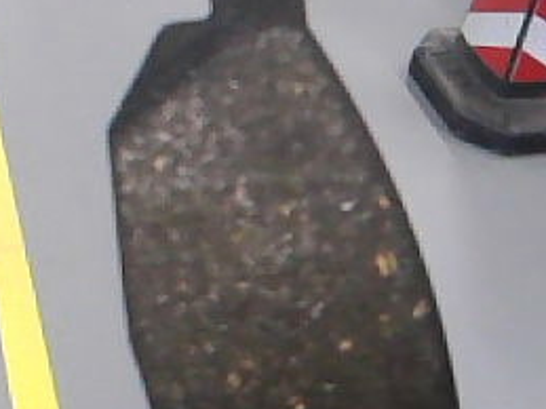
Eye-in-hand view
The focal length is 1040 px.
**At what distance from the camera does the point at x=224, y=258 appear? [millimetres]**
129 millimetres

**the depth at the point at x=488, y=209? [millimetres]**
1750 millimetres

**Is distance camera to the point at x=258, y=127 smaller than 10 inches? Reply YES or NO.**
YES

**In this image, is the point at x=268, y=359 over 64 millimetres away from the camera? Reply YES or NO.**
YES

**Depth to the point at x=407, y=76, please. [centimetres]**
203.6 centimetres

